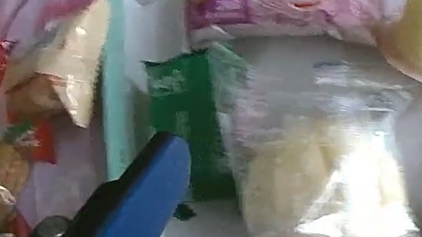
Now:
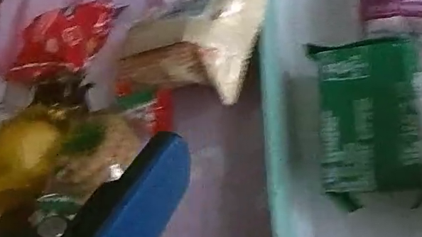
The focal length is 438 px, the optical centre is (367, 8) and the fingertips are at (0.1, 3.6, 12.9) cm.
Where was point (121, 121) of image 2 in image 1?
[11, 150]
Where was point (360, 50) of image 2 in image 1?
[181, 64]
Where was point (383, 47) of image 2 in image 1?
[197, 59]
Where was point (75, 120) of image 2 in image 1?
out of view
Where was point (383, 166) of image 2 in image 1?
[200, 176]
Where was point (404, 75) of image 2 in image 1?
[210, 86]
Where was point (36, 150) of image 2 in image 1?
out of view
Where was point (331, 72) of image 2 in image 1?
[157, 87]
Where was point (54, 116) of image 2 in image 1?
out of view
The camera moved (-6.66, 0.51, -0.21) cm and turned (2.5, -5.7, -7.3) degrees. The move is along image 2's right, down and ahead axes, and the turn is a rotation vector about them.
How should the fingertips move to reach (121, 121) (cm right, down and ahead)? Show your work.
Same point in image 1: (11, 150)
Lens distortion: too large to triangulate
Depth ≈ 19.4 cm
Right of the camera ≈ -12.7 cm
Down from the camera ≈ 5.8 cm
From the fingertips = (right, down, depth) - fingertips = (-12.7, 5.8, 19.4) - (0.1, 3.6, 12.9) = (-12.8, 2.2, 6.5) cm
Between the fingers? no
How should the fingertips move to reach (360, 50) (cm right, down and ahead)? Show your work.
Same point in image 1: (181, 64)
Lens distortion: too large to triangulate
Depth ≈ 19.7 cm
Right of the camera = (x - centre x) × depth / focal length = (360 - 367) × 19.7 / 438 = -0.3 cm
Down from the camera = (y - centre y) × depth / focal length = (50 - 8) × 19.7 / 438 = 1.9 cm
From the fingertips = (right, down, depth) - fingertips = (-0.3, 1.9, 19.7) - (0.1, 3.6, 12.9) = (-0.4, -1.7, 6.8) cm
Between the fingers? no
